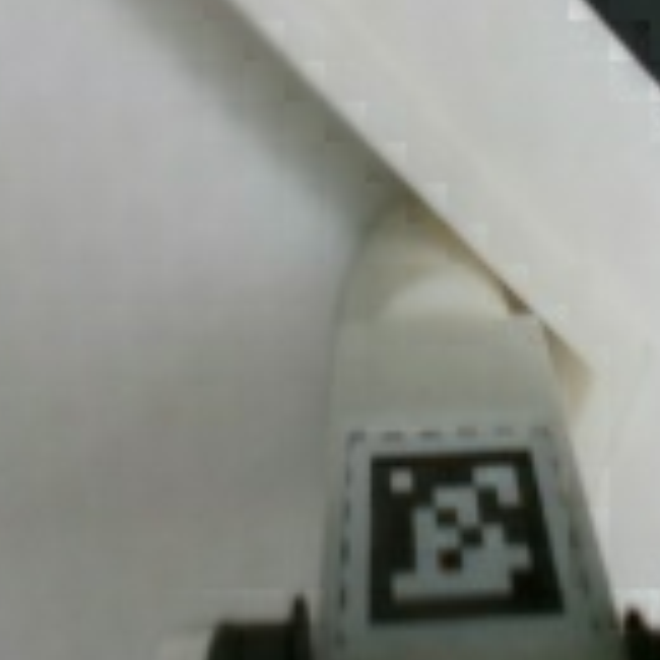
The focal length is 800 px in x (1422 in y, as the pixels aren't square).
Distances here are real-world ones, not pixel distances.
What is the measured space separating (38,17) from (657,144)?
0.345 feet

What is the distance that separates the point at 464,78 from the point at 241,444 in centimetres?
6.6

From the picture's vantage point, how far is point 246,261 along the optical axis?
0.501ft

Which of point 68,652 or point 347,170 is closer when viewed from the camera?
point 347,170

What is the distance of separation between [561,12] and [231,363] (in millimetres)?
74

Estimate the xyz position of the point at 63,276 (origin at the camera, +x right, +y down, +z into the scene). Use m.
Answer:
(-0.049, -0.006, 0.154)

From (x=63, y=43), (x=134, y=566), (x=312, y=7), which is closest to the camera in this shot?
(x=312, y=7)

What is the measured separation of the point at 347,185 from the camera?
14.9 cm

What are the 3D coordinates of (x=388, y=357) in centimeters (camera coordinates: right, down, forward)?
(0.8, 0.2, 10.6)

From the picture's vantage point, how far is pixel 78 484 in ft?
0.533

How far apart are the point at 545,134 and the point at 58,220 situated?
0.289 ft

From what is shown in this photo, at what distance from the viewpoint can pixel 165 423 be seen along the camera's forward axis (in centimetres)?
16.0

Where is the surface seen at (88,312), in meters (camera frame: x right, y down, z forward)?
(-0.044, -0.002, 0.155)

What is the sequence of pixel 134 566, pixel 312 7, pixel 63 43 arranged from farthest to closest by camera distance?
pixel 134 566 > pixel 63 43 > pixel 312 7

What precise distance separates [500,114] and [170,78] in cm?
6.0

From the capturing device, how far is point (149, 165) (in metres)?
0.149

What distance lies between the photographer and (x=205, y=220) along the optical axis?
0.151 meters

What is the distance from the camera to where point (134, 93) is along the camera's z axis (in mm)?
146

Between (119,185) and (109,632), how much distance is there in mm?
53

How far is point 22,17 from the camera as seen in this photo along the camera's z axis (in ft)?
0.473

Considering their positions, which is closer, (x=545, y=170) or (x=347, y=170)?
(x=545, y=170)

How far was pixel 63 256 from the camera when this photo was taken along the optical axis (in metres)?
0.153

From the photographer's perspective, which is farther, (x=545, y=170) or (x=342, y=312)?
(x=342, y=312)
